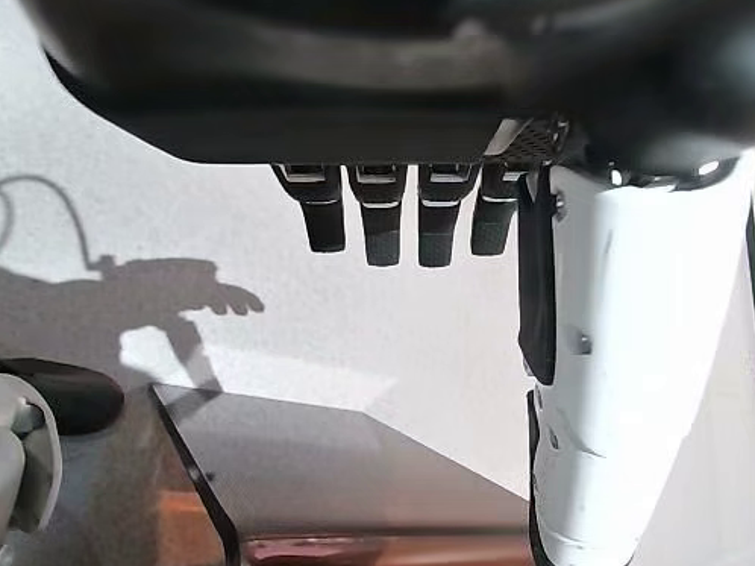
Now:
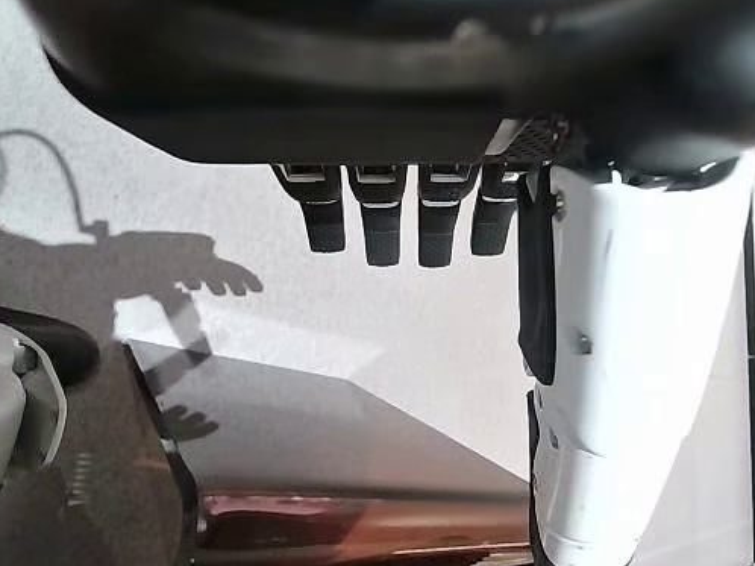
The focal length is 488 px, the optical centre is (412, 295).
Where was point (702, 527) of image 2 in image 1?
[726, 547]
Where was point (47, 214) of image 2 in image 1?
[54, 254]
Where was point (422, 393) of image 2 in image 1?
[432, 420]
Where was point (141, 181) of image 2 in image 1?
[147, 218]
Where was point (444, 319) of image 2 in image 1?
[452, 343]
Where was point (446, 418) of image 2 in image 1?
[458, 444]
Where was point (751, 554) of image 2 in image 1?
out of view
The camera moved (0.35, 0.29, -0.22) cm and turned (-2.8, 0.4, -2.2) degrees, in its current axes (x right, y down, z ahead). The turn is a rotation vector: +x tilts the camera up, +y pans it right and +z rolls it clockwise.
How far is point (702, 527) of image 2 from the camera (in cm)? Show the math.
Match in image 1: (726, 547)
Lens distortion: small
Without the rotation = (726, 547) rotated by (2.8, -0.4, 2.2) degrees = (705, 528)
Parallax in x = 705 − 702 = 3 px, too small to triangulate
Depth by eye ≈ 124.7 cm
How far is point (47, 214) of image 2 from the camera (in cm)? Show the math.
Match in image 1: (54, 254)
Lens distortion: small
Without the rotation = (54, 254) rotated by (2.8, -0.4, 2.2) degrees = (49, 216)
Parallax in x = 49 − 47 = 2 px, too small to triangulate
Depth by eye ≈ 47.6 cm
